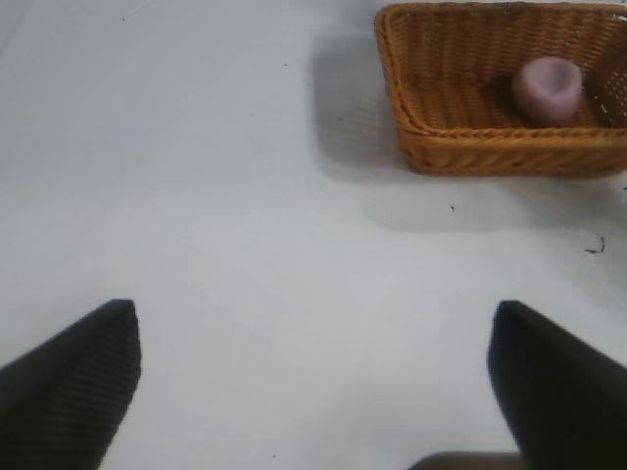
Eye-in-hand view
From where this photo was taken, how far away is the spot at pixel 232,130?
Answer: Close to 0.454 m.
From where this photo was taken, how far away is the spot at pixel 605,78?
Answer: Close to 0.492 m.
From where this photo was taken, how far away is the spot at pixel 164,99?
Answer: Close to 0.471 m.
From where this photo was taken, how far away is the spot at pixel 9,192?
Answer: Close to 0.398 m.
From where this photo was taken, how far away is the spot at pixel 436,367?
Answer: Close to 0.339 m.
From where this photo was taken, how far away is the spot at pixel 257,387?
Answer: Close to 0.323 m.
